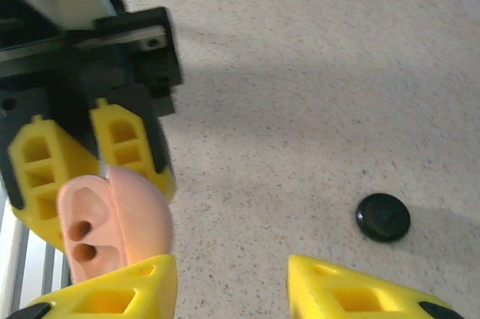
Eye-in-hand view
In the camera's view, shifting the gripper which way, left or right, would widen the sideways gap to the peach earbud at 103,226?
right
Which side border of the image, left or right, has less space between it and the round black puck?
right
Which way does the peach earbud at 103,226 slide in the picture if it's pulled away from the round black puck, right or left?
left
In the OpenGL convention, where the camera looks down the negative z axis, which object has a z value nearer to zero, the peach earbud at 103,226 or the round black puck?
the peach earbud
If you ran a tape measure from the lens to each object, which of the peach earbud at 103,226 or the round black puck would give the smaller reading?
the peach earbud
